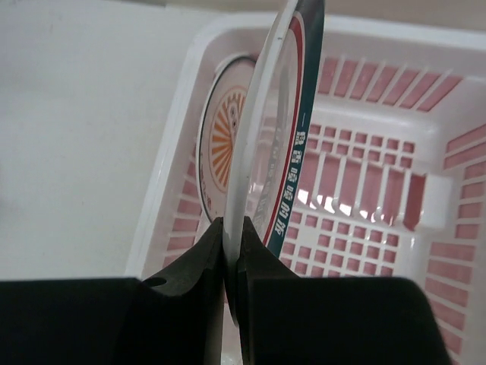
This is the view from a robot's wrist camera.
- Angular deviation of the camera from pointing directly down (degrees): 12°
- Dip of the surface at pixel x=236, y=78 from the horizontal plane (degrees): 88°
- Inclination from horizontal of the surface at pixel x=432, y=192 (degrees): 10°
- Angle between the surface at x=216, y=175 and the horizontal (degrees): 79°
